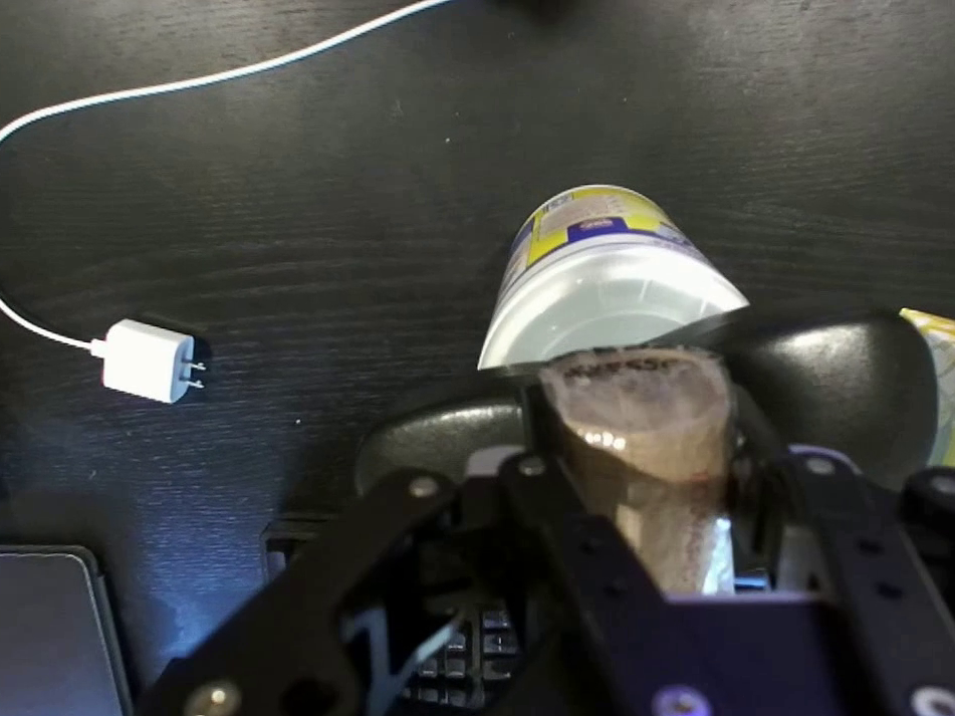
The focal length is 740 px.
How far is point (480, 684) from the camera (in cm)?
50.3
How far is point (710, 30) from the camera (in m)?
0.398
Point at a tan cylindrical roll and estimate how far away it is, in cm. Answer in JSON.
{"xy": [640, 400], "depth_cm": 14.7}
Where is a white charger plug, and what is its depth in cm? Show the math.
Position in the image: (144, 352)
Edges: (139, 394), (157, 326)
Span in the image = sqrt((157 - 139)**2 + (394 - 326)**2) = 70 px
Physical span ~ 4.5 cm
Depth = focal length * physical span / span in the image = 740 * 4.5 / 70 = 47.6 cm
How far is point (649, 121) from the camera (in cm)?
41.5
